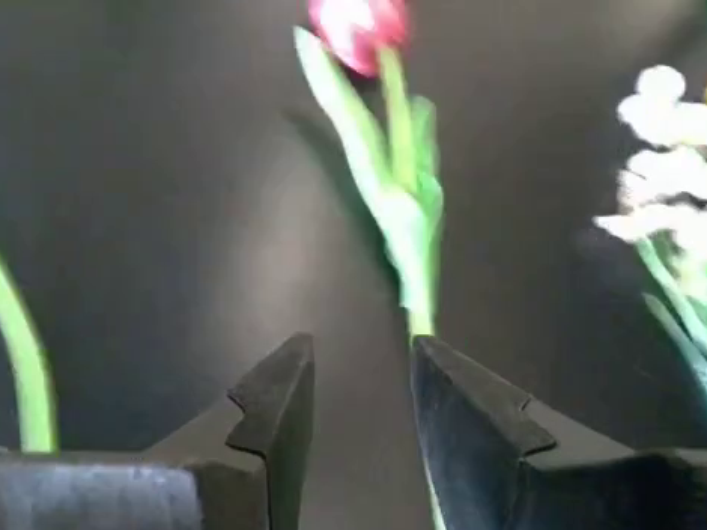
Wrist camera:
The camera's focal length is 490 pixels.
How far are the pincers' tips from the dark red tulip? Answer: Approximately 157mm
